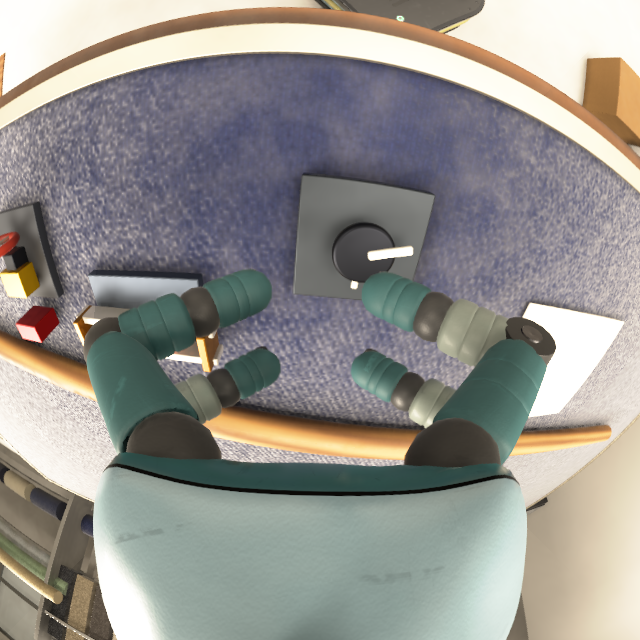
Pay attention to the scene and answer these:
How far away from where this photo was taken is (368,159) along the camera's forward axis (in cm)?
22.4

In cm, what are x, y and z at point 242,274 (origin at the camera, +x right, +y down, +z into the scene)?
(-2.5, -1.5, 9.0)

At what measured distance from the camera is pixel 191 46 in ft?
0.484

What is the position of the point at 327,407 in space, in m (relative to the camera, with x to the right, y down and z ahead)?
(0.011, 0.134, 0.426)

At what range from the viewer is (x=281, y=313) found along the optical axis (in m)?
0.323

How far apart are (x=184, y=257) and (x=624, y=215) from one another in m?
0.583

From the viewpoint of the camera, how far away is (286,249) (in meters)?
0.277

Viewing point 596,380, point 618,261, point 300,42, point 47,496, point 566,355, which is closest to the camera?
point 300,42

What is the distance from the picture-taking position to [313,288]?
11.19 inches

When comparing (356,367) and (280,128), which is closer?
(356,367)

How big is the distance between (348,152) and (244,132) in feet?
0.307

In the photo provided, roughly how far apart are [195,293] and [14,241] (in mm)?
361

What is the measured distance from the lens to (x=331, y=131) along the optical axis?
21.0cm

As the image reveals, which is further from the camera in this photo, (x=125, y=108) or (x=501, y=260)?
(x=501, y=260)

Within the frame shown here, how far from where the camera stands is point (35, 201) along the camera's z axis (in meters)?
0.217

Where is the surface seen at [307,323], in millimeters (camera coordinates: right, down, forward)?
(-14, 4, 331)

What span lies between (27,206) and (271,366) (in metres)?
0.394

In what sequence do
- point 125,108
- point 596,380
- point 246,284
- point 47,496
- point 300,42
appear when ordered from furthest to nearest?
1. point 47,496
2. point 596,380
3. point 125,108
4. point 300,42
5. point 246,284

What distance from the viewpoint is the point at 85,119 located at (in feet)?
0.575

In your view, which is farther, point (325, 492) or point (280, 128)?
point (280, 128)

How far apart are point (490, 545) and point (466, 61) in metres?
0.304

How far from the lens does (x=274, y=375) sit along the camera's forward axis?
114mm

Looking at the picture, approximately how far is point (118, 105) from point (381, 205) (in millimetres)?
280
